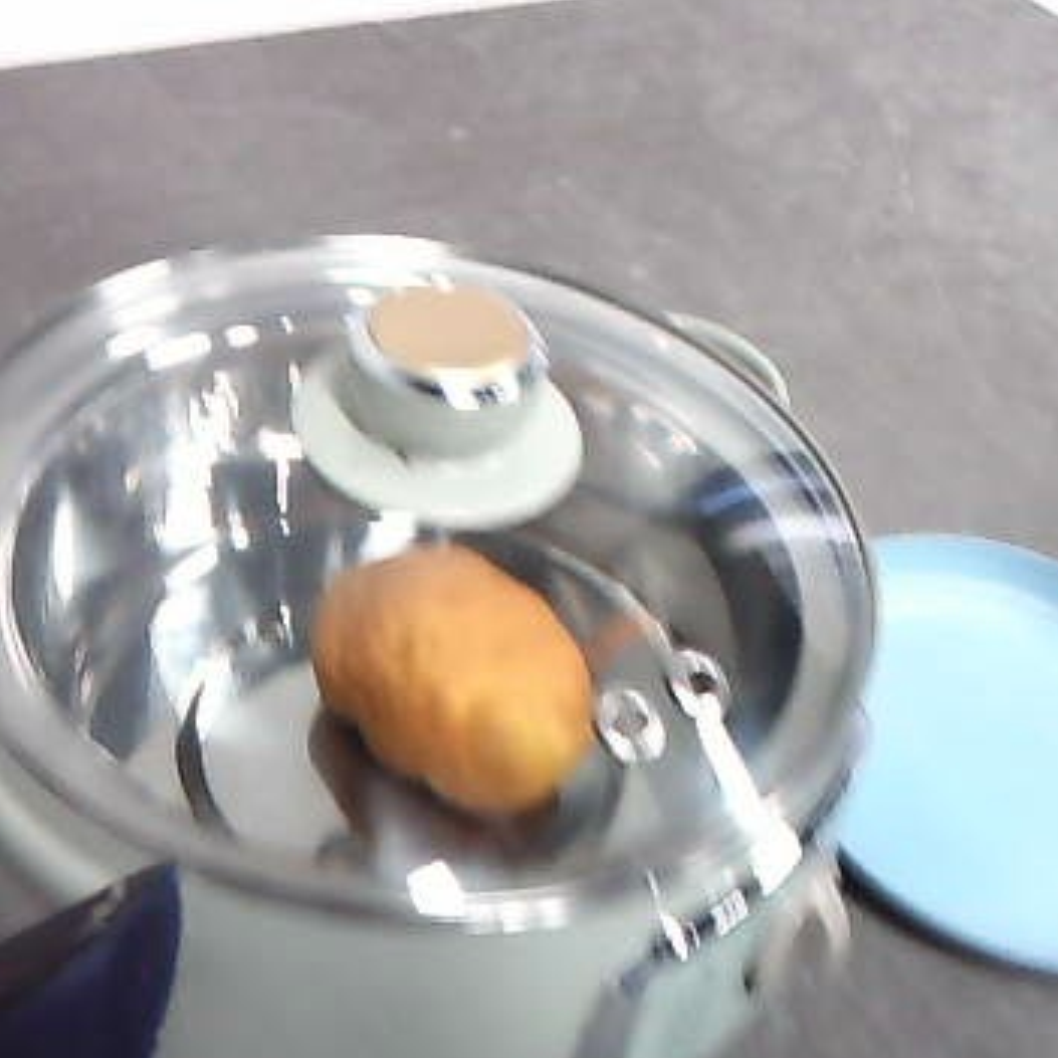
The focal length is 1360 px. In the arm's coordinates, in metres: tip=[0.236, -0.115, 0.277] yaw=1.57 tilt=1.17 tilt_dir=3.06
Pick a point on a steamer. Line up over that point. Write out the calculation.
Steamer: pixel (351, 1017)
Going straight down, the gripper lands: below the image
Gap right in the image ≈ -0.037 m
Gap up in the image ≈ 0.082 m
Image right, in the arm's axes = (cos(yaw), sin(yaw)) = (cos(1.57), sin(1.57)) = (0.001, 1.000)
Image up, in the arm's axes = (-sin(yaw), cos(yaw)) = (-1.000, 0.001)
Move = gap right × image right + gap up × image up = -0.037 × (0.001, 1.000) + 0.082 × (-1.000, 0.001) = (-0.082, -0.037) m
Goal = tip + move = (0.236, -0.115) + (-0.082, -0.037) = (0.154, -0.152) m
Distance to move = √((-0.082)² + (-0.037)²) = 0.090 m
Already lined up (within 0.02 m)? 0.090 ≥ 0.02, so no
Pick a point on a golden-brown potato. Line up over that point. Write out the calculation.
Golden-brown potato: pixel (450, 679)
Going straight down, the gripper lands: below the image
Gap right in the image ≈ -0.025 m
Gap up in the image ≈ 0.179 m
Image right, in the arm's axes = (cos(yaw), sin(yaw)) = (cos(1.57), sin(1.57)) = (0.001, 1.000)
Image up, in the arm's axes = (-sin(yaw), cos(yaw)) = (-1.000, 0.001)
Move = gap right × image right + gap up × image up = -0.025 × (0.001, 1.000) + 0.179 × (-1.000, 0.001) = (-0.179, -0.025) m
Goal = tip + move = (0.236, -0.115) + (-0.179, -0.025) = (0.057, -0.140) m
Distance to move = √((-0.179)² + (-0.025)²) = 0.181 m
Already lined up (within 0.02 m)? 0.181 ≥ 0.02, so no
